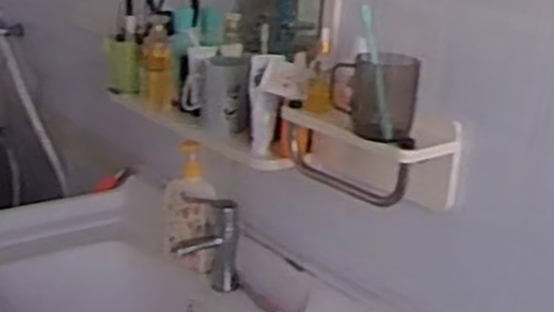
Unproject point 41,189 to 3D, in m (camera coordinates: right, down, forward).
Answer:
(-0.514, 0.073, 1.875)

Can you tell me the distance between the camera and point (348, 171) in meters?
1.25

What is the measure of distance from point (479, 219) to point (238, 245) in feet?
1.45

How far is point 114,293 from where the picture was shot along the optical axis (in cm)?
148.3

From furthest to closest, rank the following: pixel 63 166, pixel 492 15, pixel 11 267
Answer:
pixel 63 166 → pixel 11 267 → pixel 492 15

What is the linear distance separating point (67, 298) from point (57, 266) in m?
0.07

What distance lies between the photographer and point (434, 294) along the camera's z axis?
3.848 feet

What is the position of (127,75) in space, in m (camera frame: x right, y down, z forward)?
(-0.266, -0.144, 1.531)

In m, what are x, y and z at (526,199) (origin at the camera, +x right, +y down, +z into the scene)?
(0.310, 0.054, 1.056)

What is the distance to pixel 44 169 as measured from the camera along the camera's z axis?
188.3cm

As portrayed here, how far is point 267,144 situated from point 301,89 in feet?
0.38

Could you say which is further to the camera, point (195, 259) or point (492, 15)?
point (195, 259)

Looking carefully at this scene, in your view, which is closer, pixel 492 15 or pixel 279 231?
pixel 492 15

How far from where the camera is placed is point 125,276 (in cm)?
151.6

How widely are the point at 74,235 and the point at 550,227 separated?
90.1 cm

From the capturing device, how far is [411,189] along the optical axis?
115.3 cm

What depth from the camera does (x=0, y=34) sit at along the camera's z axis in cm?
207.7

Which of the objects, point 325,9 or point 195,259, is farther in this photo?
point 195,259

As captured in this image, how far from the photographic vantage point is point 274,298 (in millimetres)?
1349

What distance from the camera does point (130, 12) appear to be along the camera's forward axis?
1.55 meters

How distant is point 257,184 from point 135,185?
37.6 cm

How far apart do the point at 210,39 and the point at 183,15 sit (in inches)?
2.59

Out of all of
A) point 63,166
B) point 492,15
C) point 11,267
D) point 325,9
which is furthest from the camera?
point 63,166
